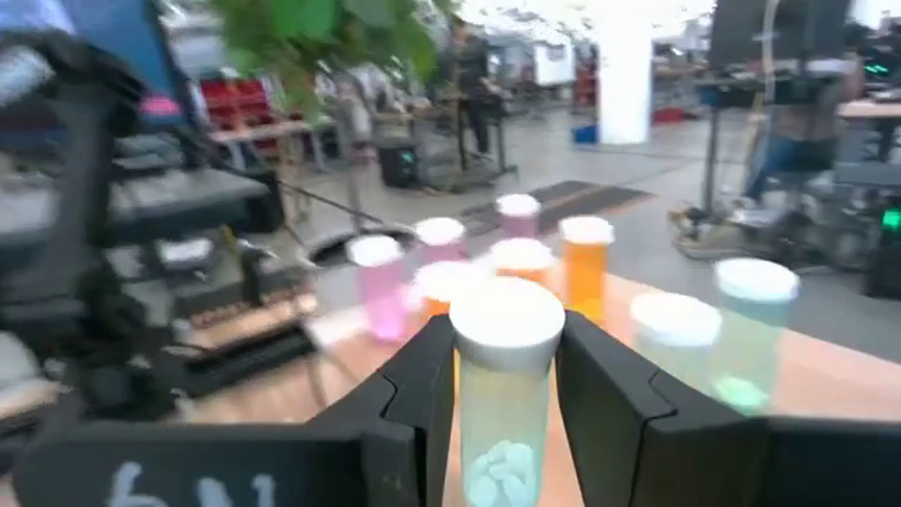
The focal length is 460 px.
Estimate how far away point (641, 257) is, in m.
2.75
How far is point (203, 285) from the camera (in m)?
2.92
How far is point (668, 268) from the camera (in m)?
2.56
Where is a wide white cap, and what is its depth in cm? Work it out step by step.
Position in the image: (677, 321)
Edges: (632, 320), (721, 320)
Apparent span = 721 − 632 = 89 px
Actual span ≈ 2.9 cm
Distance = focal length × actual span / apparent span = 460 × 2.9 / 89 = 15.0 cm
